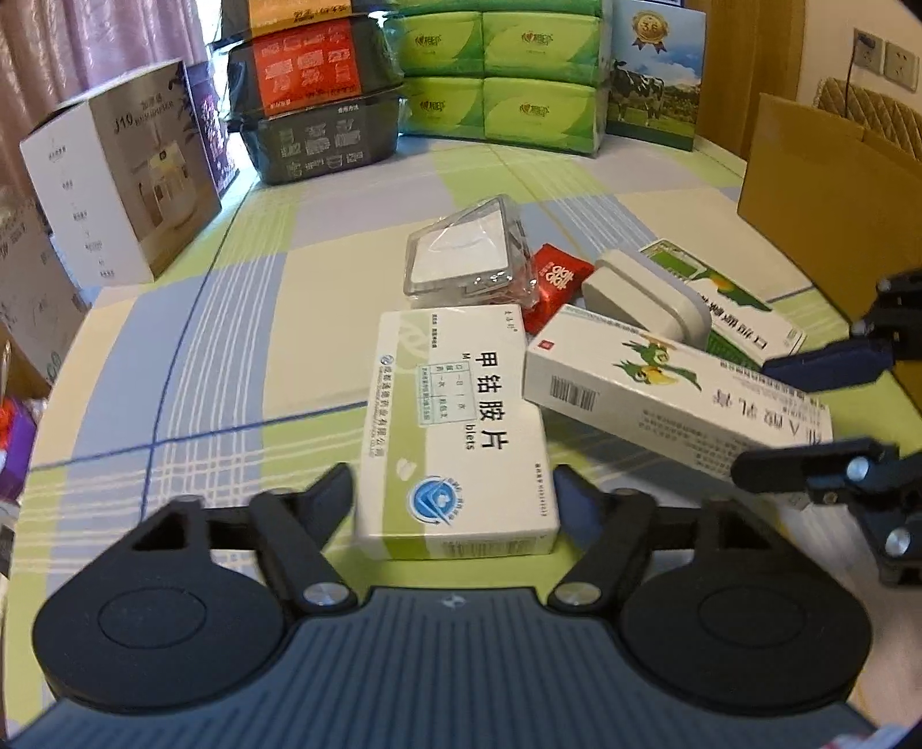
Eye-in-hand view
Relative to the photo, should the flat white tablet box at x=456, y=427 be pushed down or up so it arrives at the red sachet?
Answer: up
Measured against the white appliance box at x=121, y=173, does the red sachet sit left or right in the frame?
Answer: right
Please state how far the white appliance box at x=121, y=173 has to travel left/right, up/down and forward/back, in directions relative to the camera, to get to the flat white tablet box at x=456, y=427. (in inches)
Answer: 10.5 in to the right, 7.0 in down, 3.0 in back
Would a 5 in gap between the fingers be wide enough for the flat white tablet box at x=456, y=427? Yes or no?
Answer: yes
